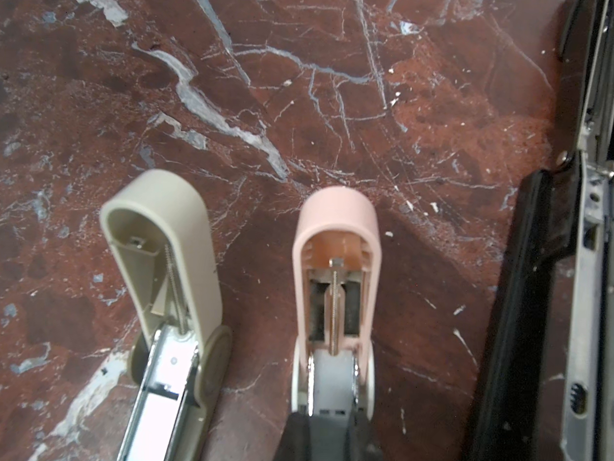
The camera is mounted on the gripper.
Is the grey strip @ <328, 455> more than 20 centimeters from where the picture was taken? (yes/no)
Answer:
no
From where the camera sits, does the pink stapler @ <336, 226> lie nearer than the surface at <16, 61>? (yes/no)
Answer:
yes
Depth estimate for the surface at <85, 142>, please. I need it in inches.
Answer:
7 inches
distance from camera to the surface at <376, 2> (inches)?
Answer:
8 inches
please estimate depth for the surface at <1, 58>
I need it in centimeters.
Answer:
21 centimeters
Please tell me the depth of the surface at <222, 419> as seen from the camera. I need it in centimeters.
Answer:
13 centimeters
